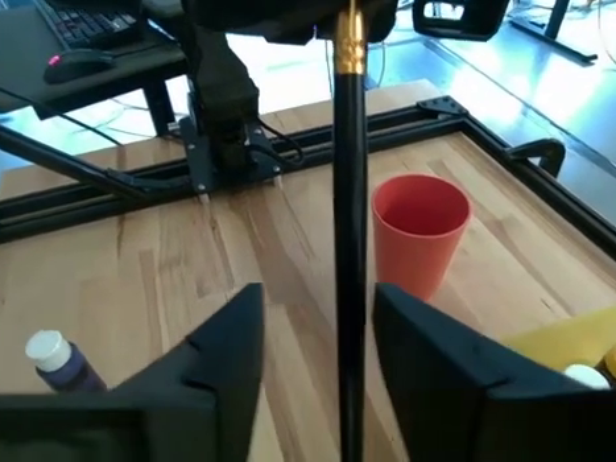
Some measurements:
> Select left or right: where is the gripper relative to the yellow tray at pixel (575, 341) in the picture?
A: right
B: left
B: left
> In the wrist camera image, does the red cup at pixel (421, 205) need to be moved right or left to be at the yellow tray at pixel (575, 341)?
A: right
B: left
A: right
> In the picture, does the path from the yellow tray at pixel (575, 341) to the red cup at pixel (421, 205) go down or up?
A: down
B: up
B: up
